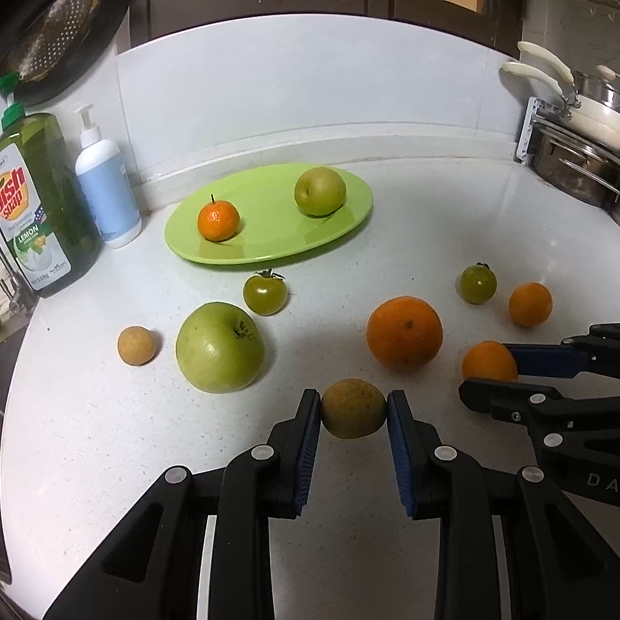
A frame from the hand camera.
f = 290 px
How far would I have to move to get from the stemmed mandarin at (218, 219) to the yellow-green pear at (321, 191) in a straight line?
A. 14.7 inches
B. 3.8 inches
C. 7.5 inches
B
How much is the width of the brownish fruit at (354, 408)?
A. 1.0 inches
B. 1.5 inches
A
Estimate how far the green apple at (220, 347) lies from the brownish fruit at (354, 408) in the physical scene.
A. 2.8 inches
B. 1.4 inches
A
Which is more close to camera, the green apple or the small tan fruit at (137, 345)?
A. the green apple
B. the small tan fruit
A
